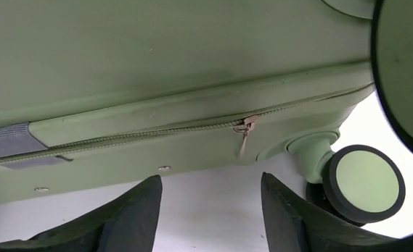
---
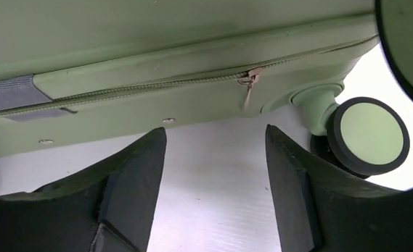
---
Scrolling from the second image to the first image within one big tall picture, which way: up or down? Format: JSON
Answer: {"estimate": "up"}
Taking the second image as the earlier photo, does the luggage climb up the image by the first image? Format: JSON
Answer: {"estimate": "no"}
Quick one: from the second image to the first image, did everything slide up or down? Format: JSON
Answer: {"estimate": "down"}
